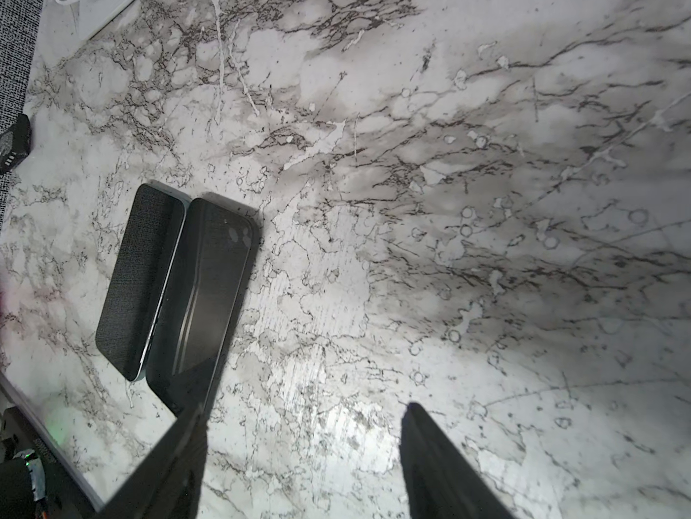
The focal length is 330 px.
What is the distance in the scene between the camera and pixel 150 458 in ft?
0.230

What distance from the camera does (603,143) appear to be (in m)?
0.148

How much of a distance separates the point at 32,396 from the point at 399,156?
0.464 metres

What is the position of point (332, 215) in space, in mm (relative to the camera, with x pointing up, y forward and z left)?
(25, 197, 9)

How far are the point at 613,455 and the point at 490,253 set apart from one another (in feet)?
0.269

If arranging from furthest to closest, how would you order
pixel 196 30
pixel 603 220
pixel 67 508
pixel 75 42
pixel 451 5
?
pixel 75 42 > pixel 67 508 > pixel 196 30 > pixel 451 5 > pixel 603 220

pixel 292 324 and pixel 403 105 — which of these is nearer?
pixel 403 105

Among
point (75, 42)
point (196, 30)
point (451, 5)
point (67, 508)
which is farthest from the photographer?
point (75, 42)

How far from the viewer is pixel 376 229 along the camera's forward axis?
0.186 m

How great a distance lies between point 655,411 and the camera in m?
0.142

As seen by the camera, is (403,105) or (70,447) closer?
(403,105)

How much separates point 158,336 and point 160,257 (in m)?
0.058

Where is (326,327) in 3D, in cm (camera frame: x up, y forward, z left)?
(-3.7, 19.7, 1.3)

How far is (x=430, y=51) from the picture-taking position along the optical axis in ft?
0.580

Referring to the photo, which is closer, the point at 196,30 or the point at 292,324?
the point at 292,324

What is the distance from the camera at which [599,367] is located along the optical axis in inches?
5.84

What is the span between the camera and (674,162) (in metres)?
0.140

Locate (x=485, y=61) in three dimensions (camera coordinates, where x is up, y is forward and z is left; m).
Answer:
(0.091, 0.166, -0.067)

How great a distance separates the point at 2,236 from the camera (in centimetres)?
40.8

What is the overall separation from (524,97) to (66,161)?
44.3 centimetres

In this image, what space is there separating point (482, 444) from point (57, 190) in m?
0.462

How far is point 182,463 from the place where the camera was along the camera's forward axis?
7.5 centimetres

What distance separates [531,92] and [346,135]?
0.299ft
